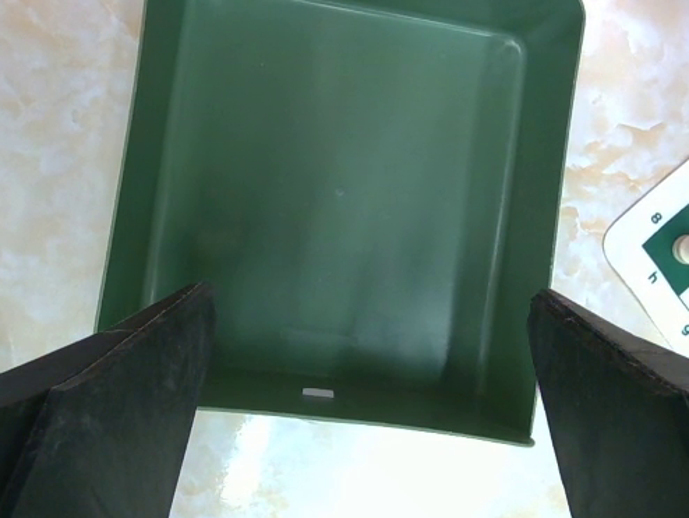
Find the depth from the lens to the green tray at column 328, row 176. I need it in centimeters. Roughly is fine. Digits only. 28
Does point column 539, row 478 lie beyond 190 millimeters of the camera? Yes
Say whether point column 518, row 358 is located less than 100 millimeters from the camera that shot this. No
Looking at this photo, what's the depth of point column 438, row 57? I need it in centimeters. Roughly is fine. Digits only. 28
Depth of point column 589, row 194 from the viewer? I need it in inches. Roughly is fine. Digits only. 11
